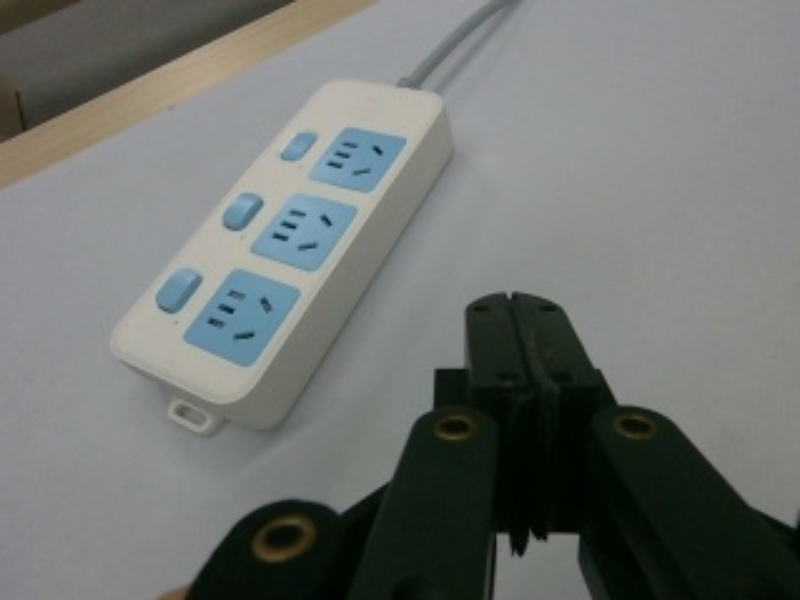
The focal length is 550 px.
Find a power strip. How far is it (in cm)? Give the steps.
Position in the image: (292, 247)
Edge pixels: (168, 409), (430, 94)
Size in pixels = sqrt((430 - 168)^2 + (409 - 94)^2) = 410 px
Real size ≈ 17.5 cm
Distance = focal length * real size / size in pixels = 550 * 17.5 / 410 = 23.5 cm
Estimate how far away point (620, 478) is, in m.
0.063
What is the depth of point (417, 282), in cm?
23.5
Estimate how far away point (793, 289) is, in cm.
20.7
